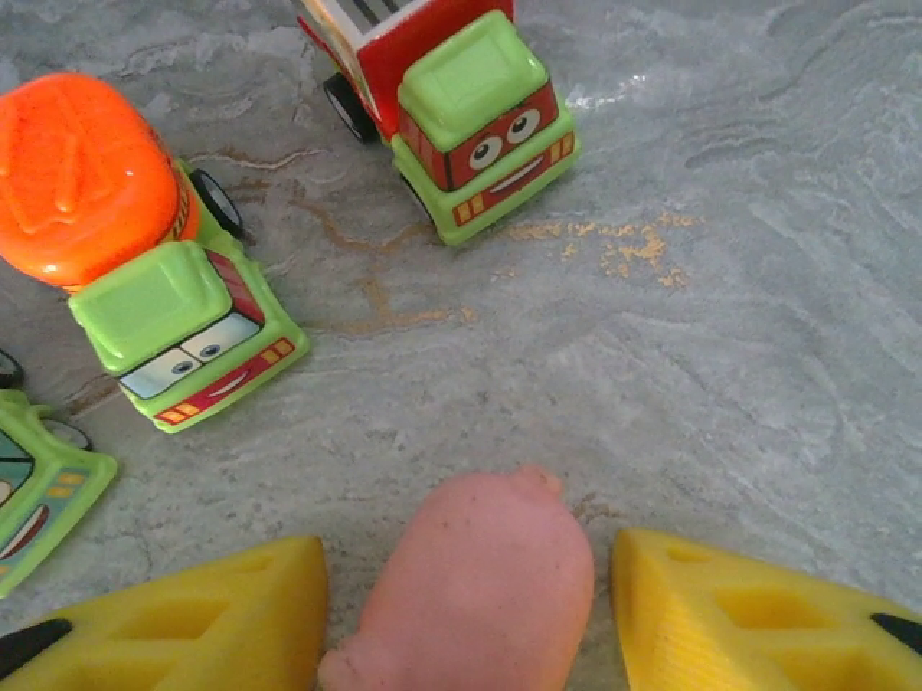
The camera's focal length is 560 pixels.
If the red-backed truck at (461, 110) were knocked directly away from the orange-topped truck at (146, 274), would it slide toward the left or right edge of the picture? right
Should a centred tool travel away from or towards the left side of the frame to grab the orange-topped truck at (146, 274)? towards
